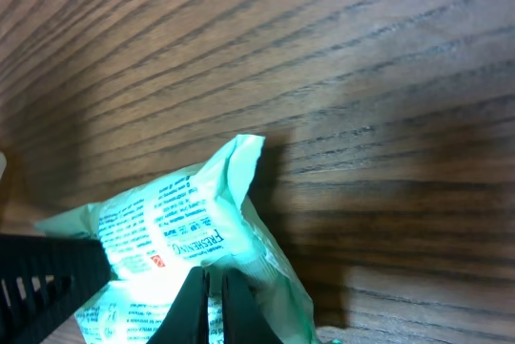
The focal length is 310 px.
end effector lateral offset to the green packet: Left: 1.3 cm
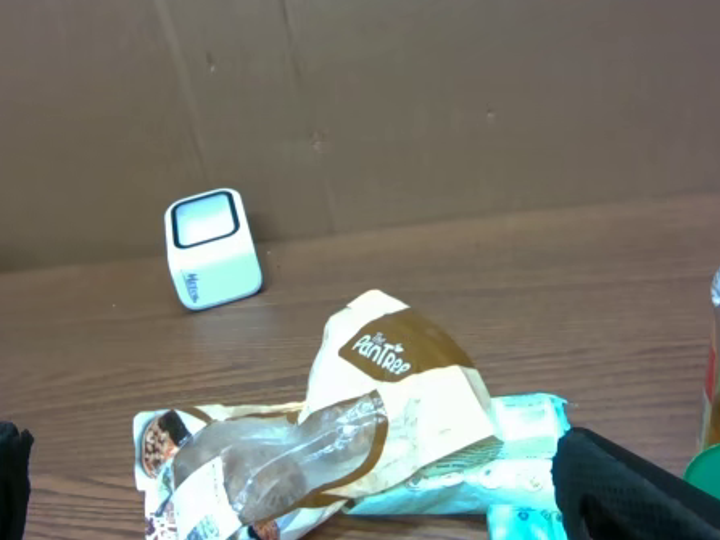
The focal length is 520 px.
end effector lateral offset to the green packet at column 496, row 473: Right: 9.7 cm
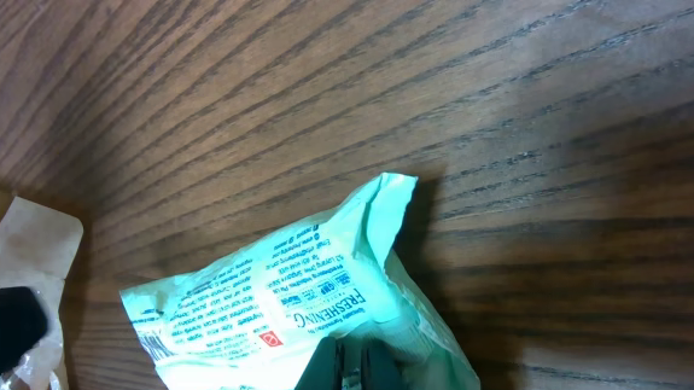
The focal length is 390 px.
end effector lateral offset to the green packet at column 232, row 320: Left: 3.5 cm
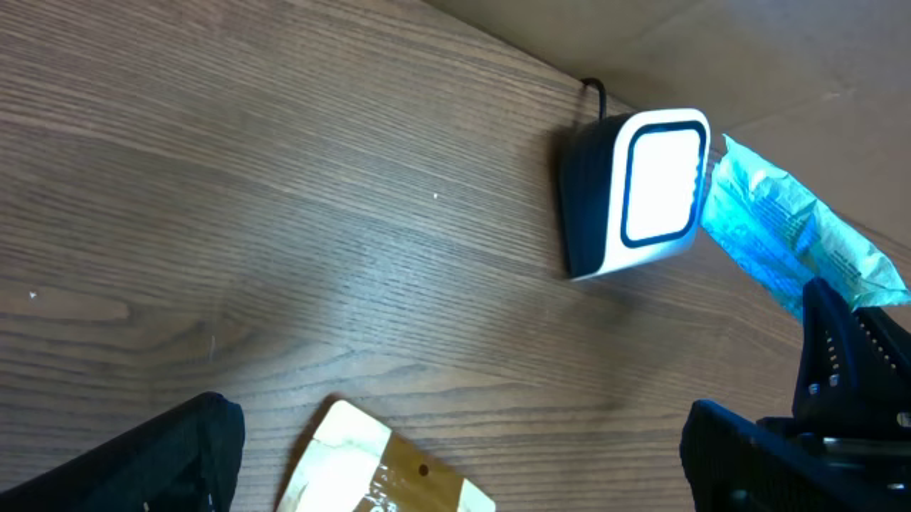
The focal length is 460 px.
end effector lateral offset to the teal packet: Right: 19.2 cm
